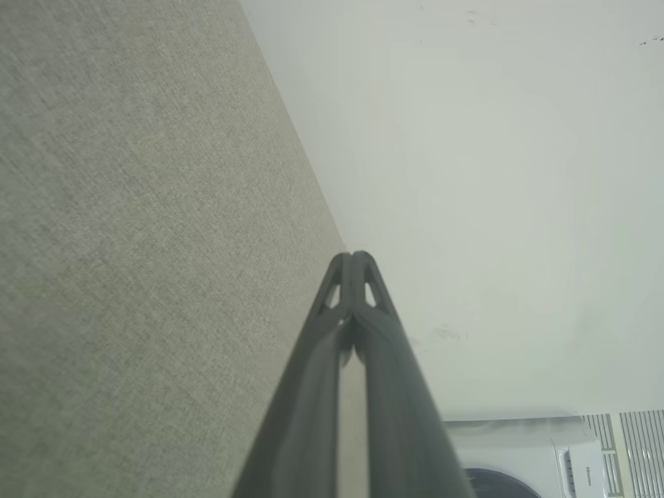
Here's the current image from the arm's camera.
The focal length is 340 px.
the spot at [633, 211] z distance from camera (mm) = 582
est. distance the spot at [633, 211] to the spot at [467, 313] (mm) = 419
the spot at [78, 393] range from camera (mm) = 142
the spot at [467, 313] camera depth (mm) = 828
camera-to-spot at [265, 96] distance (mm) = 312
